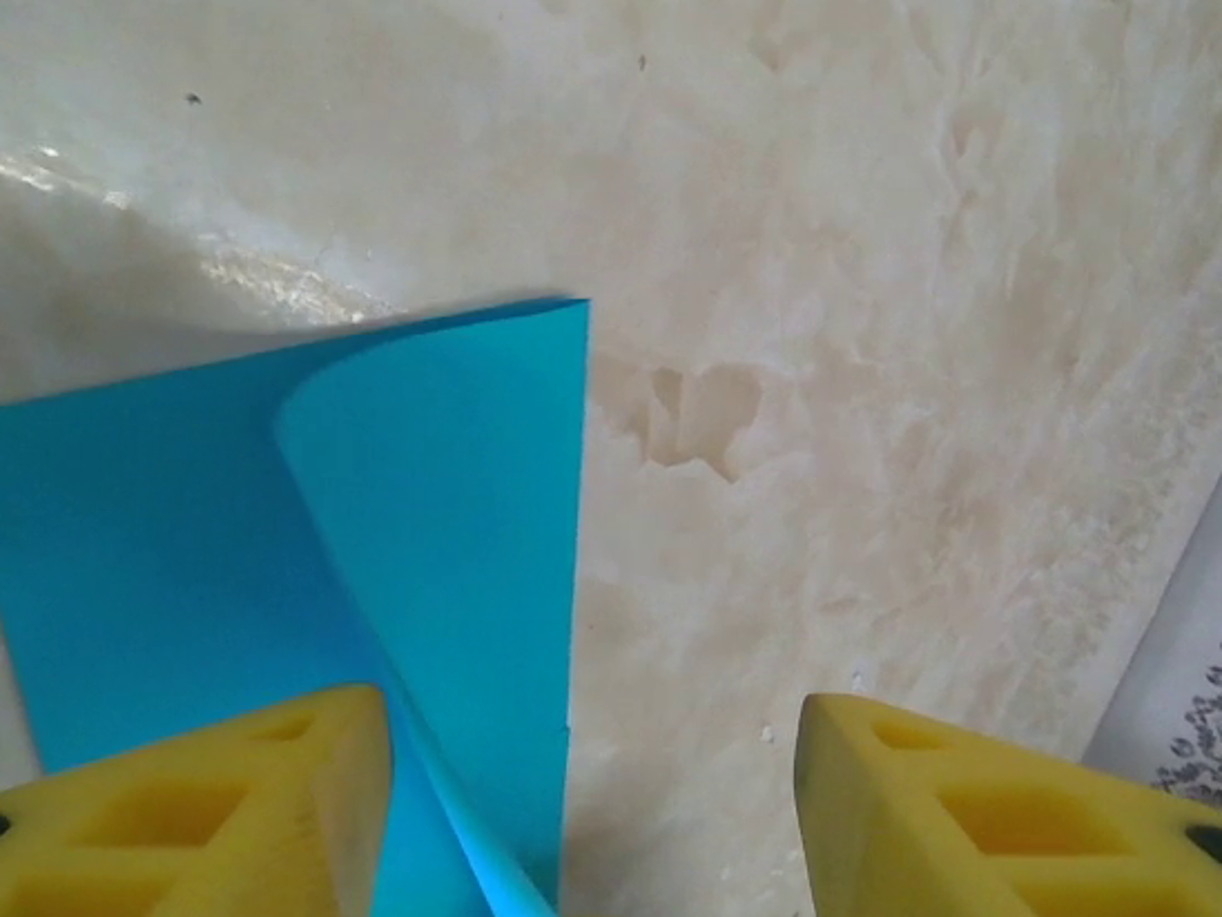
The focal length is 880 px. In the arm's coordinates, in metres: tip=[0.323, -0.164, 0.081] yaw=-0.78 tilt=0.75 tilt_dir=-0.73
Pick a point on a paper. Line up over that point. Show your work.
Paper: at (447, 518)
Where the gripper would land: (311, 505)
Offset right in the image ≈ 0.024 m
Offset up in the image ≈ -0.011 m
Image right, in the arm's axes = (cos(yaw), sin(yaw)) = (cos(-0.78), sin(-0.78)) = (0.711, -0.703)
Image up, in the arm's axes = (-sin(yaw), cos(yaw)) = (0.703, 0.711)
Move = offset right × image right + offset up × image up = 0.024 × (0.711, -0.703) + (-0.011) × (0.703, 0.711) = (0.009, -0.025) m
Target = tip + move = (0.323, -0.164) + (0.009, -0.025) = (0.332, -0.189) m
Length of the move = √(0.009² + (-0.025)²) = 0.027 m
Lined up before the move (within 0.02 m)? 0.027 ≥ 0.02, so no
